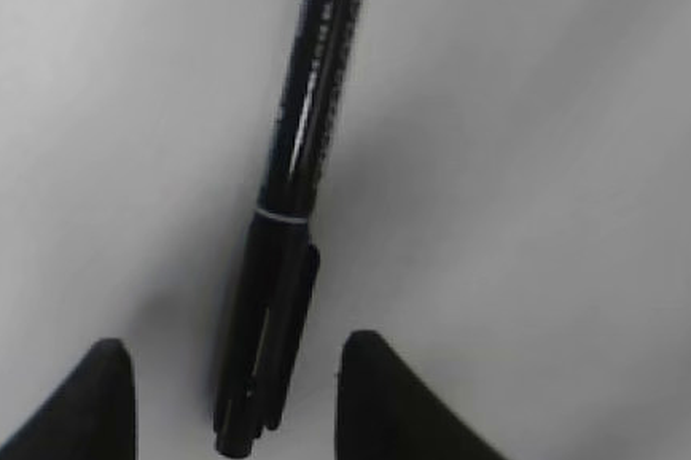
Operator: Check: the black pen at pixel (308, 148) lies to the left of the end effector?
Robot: nope
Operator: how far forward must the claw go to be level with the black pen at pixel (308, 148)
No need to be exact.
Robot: about 2 centimetres
